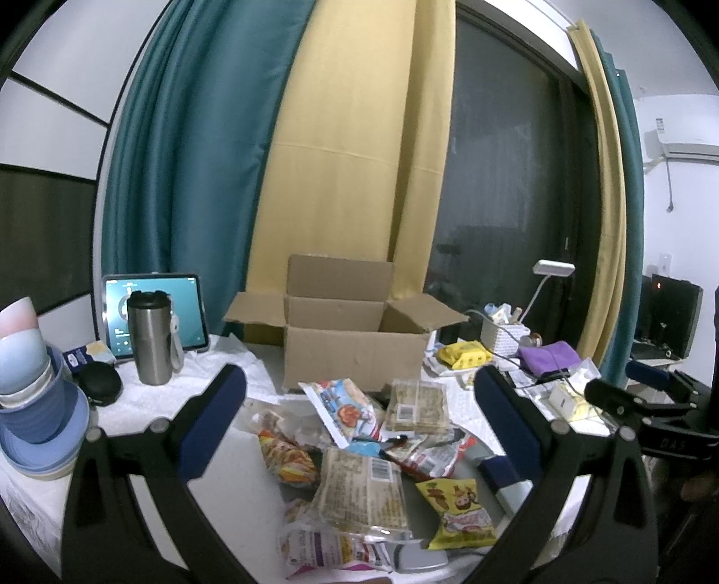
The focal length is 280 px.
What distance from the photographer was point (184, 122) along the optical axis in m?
0.46

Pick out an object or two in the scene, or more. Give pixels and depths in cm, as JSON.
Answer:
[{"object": "steel tumbler", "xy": [151, 342], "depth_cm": 35.9}, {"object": "tablet", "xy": [189, 310], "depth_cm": 53.4}, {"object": "box", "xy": [355, 346], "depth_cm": 47.4}, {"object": "yellow packet", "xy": [463, 512], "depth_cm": 20.8}]

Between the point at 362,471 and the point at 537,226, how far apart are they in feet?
3.60

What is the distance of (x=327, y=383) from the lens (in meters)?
0.37

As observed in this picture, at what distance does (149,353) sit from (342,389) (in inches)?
13.05

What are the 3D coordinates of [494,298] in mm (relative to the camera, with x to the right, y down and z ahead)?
(545, 31, 1005)

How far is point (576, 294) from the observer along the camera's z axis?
37.68 inches

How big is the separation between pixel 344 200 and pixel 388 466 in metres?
0.55

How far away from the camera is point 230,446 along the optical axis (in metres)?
0.30

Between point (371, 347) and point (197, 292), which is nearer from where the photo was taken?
point (371, 347)

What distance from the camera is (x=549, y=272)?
0.62 metres

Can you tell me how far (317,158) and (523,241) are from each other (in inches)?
33.02

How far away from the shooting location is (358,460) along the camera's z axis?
0.27 m

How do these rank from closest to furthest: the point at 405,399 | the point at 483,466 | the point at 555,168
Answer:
the point at 483,466 → the point at 405,399 → the point at 555,168

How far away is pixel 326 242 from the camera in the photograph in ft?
2.13

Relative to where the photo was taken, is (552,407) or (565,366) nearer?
(552,407)

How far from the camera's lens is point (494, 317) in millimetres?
691

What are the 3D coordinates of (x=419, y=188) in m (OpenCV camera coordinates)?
(0.151, -0.247, 0.630)
